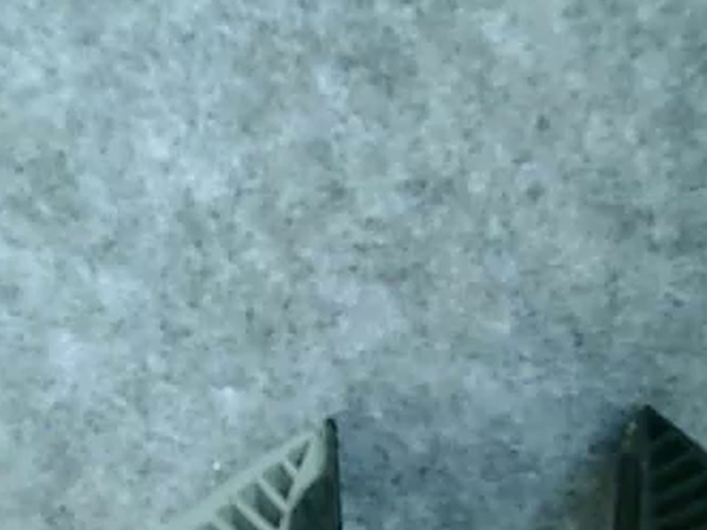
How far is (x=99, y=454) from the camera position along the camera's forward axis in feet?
0.421

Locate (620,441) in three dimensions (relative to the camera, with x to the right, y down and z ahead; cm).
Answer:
(3.5, 2.3, 12.3)

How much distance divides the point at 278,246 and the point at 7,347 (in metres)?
0.037

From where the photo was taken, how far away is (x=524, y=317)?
4.73 inches

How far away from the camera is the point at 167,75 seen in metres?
0.118

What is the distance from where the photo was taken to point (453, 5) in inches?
4.47

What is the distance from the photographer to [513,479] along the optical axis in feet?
0.410

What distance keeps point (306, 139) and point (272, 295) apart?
0.065 feet

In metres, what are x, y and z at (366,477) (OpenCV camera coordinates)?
(0.002, 0.028, 0.126)

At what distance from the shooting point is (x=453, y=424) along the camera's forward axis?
0.124m

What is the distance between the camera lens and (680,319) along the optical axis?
119 mm

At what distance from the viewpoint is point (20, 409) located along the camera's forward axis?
12.8 centimetres

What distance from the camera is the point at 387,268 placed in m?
0.120

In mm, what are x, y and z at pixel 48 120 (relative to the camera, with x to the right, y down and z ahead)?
(-36, -17, 121)

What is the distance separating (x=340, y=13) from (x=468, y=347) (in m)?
0.043

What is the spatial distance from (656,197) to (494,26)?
0.028m

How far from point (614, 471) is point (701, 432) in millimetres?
13

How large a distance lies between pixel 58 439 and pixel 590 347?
2.74 inches
